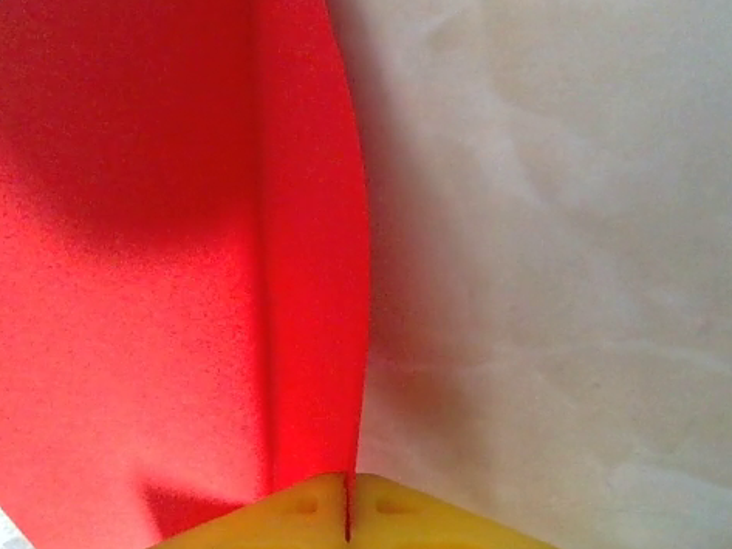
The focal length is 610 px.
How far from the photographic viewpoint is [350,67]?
86mm

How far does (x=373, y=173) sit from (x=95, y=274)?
0.054m

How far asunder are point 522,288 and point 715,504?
30mm

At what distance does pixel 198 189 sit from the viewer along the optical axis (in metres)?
0.101

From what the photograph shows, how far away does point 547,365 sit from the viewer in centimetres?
7.4

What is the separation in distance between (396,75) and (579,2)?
2.5 cm

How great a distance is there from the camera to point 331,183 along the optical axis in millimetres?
89

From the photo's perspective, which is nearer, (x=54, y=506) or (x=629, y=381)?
(x=629, y=381)

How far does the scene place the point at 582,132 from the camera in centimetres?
6.5

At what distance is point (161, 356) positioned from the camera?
4.41 inches

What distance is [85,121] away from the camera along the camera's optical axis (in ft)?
0.312

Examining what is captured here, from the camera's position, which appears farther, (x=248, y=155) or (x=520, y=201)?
(x=248, y=155)

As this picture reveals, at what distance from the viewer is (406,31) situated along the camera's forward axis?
7.8 cm

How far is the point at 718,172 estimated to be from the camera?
57mm

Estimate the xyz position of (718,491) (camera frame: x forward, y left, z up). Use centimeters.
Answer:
(6.3, -3.6, -2.2)

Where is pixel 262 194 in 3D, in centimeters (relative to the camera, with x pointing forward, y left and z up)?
(10.2, 1.7, 1.3)

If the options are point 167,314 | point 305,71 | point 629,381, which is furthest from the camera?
point 167,314

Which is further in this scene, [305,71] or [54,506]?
[54,506]

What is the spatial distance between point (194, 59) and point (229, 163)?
0.017 metres

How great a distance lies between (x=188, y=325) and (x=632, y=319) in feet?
0.247

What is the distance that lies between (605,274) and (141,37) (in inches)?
2.94

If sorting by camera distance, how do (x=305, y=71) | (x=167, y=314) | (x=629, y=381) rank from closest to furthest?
1. (x=629, y=381)
2. (x=305, y=71)
3. (x=167, y=314)

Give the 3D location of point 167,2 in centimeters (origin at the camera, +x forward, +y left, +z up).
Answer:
(9.0, 3.0, 4.1)
